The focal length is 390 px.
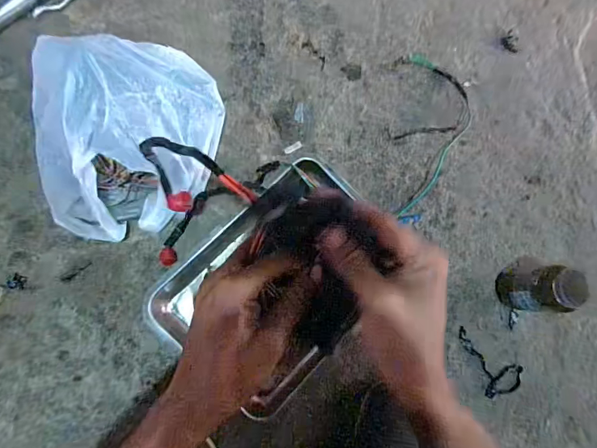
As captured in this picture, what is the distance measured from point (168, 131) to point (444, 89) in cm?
47.1

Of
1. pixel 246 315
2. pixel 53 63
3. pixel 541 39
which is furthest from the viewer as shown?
pixel 541 39

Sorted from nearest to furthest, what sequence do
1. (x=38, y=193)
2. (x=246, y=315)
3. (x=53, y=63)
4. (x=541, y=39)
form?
1. (x=246, y=315)
2. (x=53, y=63)
3. (x=38, y=193)
4. (x=541, y=39)

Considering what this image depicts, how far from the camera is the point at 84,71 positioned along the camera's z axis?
53.7 centimetres

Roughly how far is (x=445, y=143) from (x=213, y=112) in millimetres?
395

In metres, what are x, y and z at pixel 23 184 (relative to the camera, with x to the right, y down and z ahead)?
(-0.416, -0.060, 0.634)

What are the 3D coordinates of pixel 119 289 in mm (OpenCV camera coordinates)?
(-272, 101, 624)

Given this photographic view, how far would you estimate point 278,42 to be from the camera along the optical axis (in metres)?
0.67

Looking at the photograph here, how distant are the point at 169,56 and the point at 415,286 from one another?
21.43 inches

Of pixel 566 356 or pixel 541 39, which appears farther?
pixel 541 39

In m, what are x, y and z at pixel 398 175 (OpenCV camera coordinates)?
(0.175, -0.084, 0.654)

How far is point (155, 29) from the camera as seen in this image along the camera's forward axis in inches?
26.40

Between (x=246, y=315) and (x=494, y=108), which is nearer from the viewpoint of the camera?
(x=246, y=315)

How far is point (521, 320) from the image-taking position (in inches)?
24.27

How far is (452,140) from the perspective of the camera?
65.9cm

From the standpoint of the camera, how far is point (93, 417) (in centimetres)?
59.0

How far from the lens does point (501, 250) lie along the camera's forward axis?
25.20 inches

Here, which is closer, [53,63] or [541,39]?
[53,63]

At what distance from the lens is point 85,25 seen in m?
0.66

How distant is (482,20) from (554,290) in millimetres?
512

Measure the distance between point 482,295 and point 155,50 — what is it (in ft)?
2.15

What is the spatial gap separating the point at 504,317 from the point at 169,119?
0.61m

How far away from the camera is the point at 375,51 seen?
676mm
